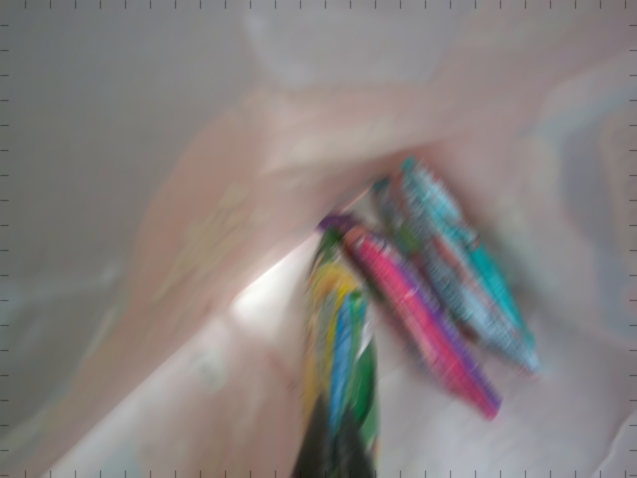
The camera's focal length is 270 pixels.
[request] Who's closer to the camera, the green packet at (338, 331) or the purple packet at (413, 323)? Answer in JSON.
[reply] {"value": "green packet"}
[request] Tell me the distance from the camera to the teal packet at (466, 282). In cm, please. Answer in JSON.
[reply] {"value_cm": 18}
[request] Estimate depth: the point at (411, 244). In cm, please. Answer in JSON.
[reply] {"value_cm": 20}
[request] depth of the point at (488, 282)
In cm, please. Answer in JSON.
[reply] {"value_cm": 17}
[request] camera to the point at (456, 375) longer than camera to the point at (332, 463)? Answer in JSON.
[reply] {"value": true}
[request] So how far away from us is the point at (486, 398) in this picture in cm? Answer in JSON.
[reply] {"value_cm": 17}
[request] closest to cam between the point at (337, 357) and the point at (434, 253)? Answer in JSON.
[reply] {"value": "point at (337, 357)"}
